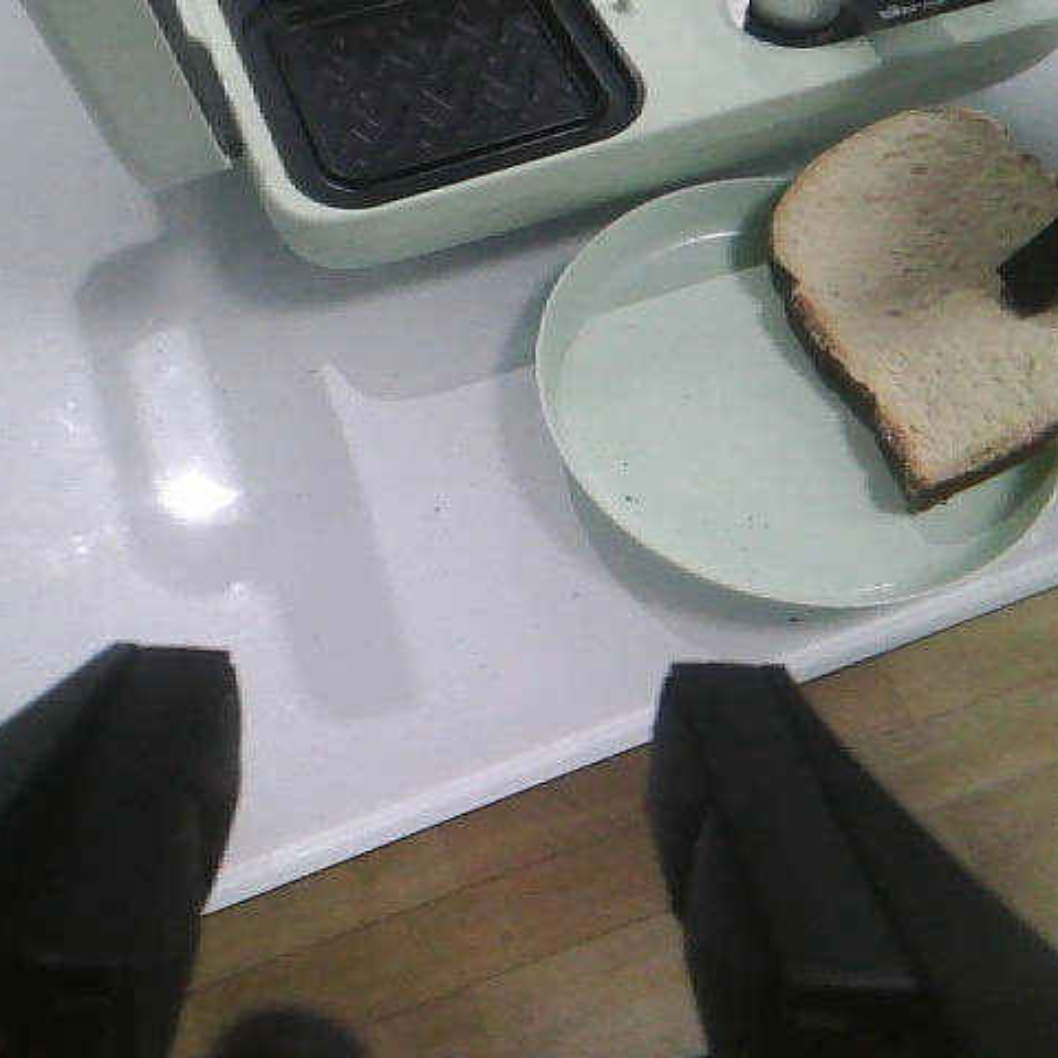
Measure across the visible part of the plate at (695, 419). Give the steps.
True size ≈ 17.8 cm
Edges: (586, 246), (949, 583)
Size in the image = sqrt((949 - 586)^2 + (583 - 246)^2) = 495 px
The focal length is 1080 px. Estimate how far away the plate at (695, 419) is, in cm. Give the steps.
Distance = focal length * true size / size in the image = 1080 * 17.8 / 495 = 38.8 cm
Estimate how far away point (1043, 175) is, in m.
0.401
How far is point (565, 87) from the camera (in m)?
0.411
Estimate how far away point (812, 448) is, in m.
0.390
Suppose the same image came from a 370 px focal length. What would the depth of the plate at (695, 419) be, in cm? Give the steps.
Distance = focal length * true size / size in the image = 370 * 17.8 / 495 = 13.3 cm
